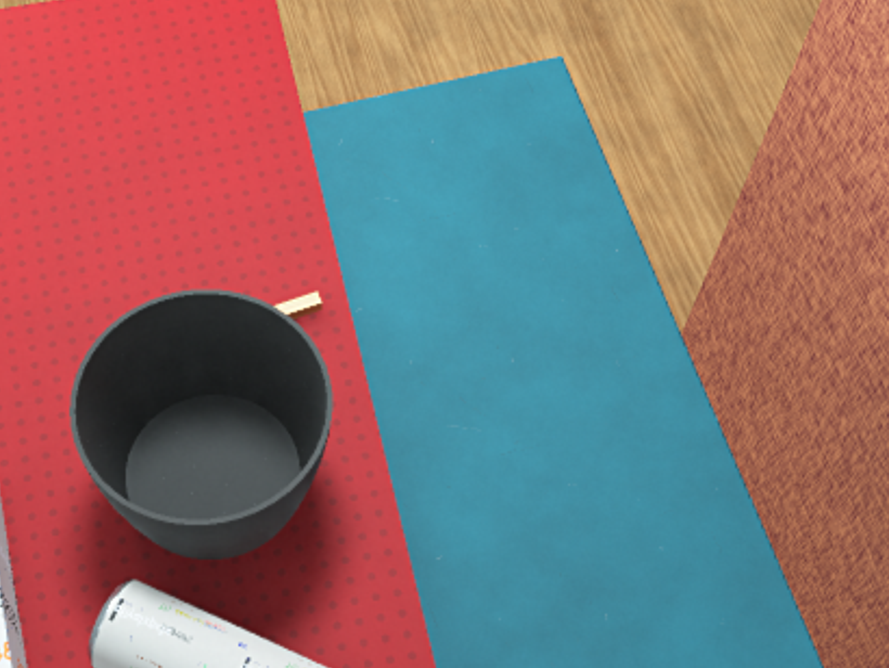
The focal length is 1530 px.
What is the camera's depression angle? 61°
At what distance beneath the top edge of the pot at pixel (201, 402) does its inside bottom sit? 9 cm
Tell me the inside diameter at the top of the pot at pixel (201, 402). 14 cm
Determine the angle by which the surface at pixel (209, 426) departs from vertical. 90°
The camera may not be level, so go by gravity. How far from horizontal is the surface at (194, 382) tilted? 76°
